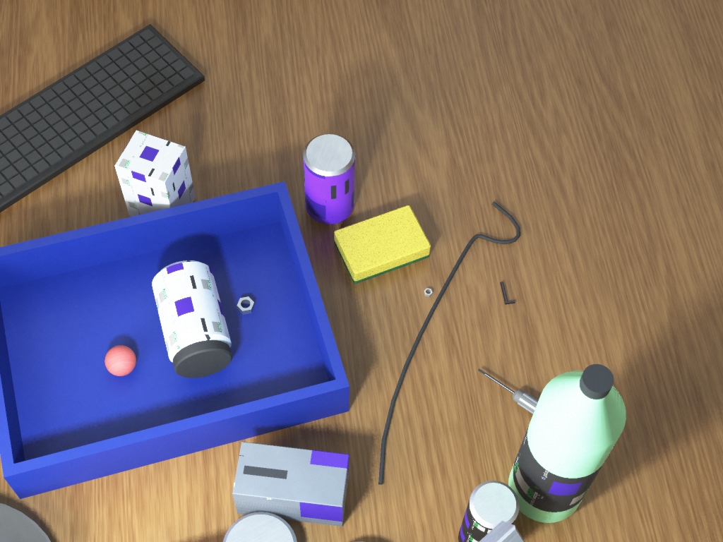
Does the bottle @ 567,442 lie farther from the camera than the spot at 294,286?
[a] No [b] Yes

a

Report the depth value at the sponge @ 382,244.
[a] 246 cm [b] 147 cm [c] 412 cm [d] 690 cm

b

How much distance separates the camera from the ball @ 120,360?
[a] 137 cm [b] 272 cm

a

